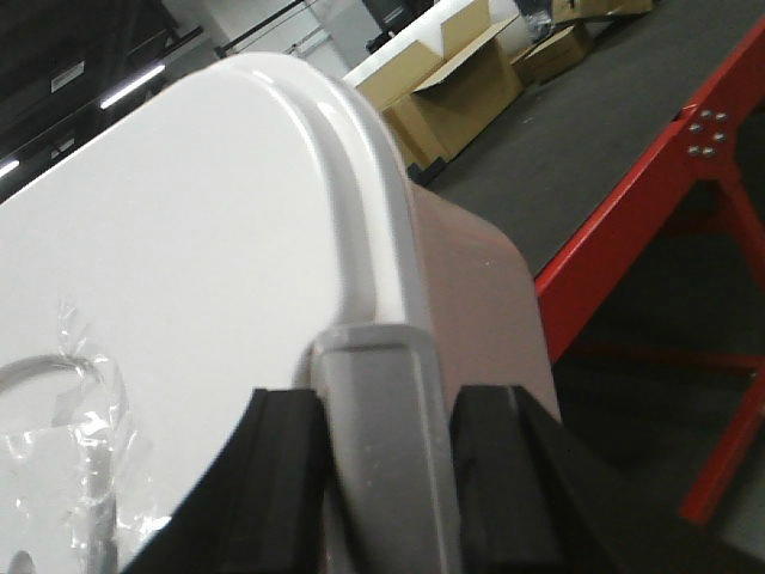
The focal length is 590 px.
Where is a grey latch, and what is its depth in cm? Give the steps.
Position in the image: (375, 377)
Edges: (334, 459), (449, 442)
Span in pixels = √((449 − 334)² + (459 − 442)²) = 116 px
Physical span ≈ 1.9 cm
Depth = focal length × physical span / span in pixels = 590 × 1.9 / 116 = 9.7 cm
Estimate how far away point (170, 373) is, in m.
0.15
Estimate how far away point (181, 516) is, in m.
0.07
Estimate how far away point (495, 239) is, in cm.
19.2
